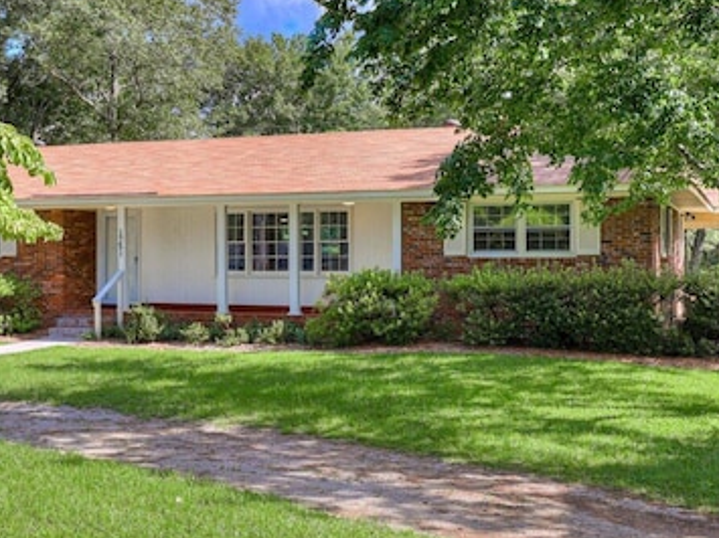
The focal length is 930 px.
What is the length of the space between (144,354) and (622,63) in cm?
867

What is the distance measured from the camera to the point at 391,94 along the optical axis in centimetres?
1038

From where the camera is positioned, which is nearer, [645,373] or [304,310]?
[645,373]

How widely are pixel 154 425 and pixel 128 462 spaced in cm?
178

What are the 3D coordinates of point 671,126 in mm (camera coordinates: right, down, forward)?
(2812, -1298, 8826)

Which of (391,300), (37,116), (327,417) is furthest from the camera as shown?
(37,116)

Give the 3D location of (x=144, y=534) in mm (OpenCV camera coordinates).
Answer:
(-1307, 1625, 5532)

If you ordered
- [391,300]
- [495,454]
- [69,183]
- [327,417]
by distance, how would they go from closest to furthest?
[495,454]
[327,417]
[391,300]
[69,183]

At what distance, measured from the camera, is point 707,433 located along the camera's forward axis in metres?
9.47

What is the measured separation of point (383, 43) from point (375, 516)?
12.2 feet

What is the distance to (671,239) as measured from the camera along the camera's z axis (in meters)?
21.0

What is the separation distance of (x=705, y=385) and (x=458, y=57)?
19.3 feet

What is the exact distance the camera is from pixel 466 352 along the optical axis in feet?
48.5

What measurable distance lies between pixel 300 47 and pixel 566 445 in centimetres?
3660

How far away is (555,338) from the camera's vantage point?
607 inches

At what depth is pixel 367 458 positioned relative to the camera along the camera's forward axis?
827 cm

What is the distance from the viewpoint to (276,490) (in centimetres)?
696

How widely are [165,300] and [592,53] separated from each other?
11847 millimetres

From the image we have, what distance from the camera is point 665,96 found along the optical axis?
9.00m

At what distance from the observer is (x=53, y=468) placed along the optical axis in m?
7.24

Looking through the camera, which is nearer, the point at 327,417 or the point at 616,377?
the point at 327,417

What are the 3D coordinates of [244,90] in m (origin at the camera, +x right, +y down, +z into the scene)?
(-5.37, -8.31, 42.76)

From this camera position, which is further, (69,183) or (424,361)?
(69,183)
